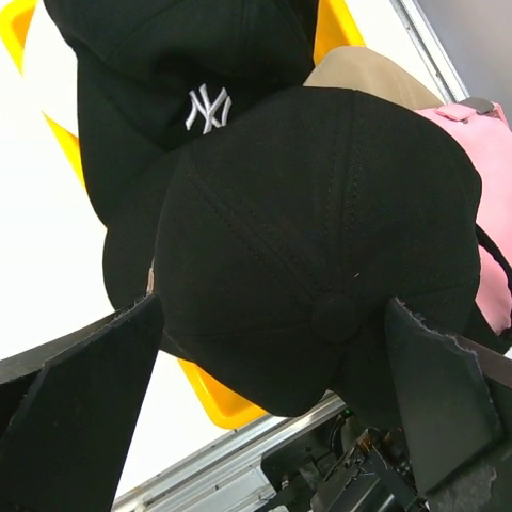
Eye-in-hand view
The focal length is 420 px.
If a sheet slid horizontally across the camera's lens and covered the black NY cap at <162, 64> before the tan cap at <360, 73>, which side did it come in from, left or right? left
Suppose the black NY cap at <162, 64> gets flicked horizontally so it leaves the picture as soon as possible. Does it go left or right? left
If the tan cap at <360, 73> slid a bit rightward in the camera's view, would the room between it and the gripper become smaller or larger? larger
